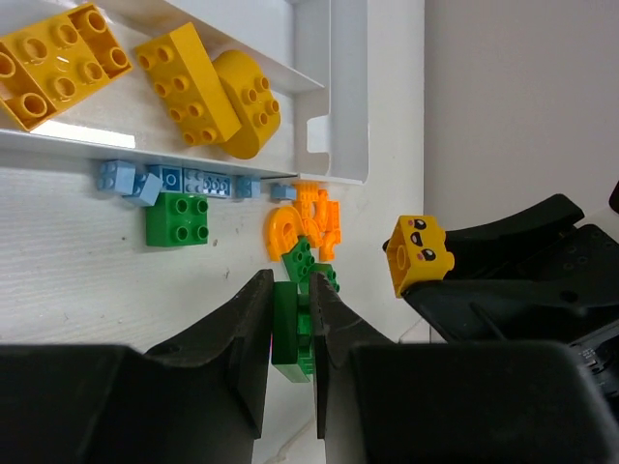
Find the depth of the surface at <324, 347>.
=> 0.077 meters
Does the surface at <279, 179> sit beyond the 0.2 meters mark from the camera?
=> Yes
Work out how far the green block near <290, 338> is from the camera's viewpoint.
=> 0.128 meters
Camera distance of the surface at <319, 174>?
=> 0.331 meters
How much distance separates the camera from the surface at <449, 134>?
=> 0.751 meters
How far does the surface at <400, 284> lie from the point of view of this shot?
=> 0.193 meters
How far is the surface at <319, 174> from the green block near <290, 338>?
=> 0.222 meters
